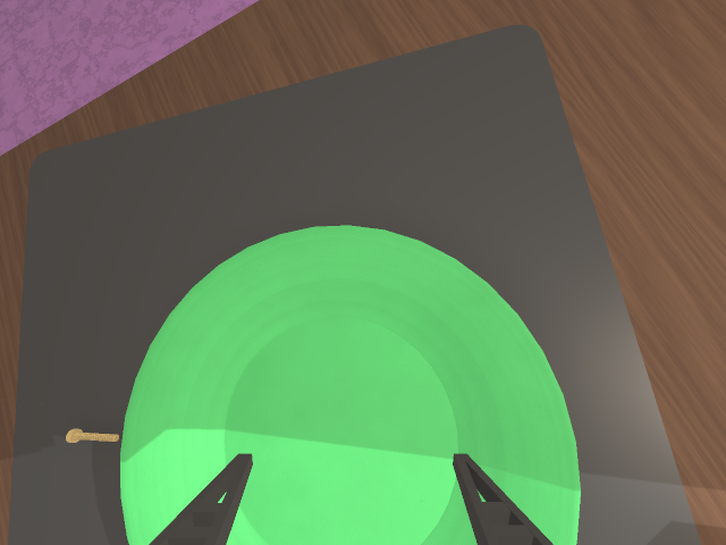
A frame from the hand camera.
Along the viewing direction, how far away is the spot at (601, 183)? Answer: about 0.186 meters
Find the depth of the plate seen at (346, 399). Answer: about 0.183 meters
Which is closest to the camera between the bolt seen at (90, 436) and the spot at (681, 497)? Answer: the spot at (681, 497)
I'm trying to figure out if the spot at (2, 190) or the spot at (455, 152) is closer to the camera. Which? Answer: the spot at (455, 152)
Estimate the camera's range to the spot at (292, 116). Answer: about 0.227 meters
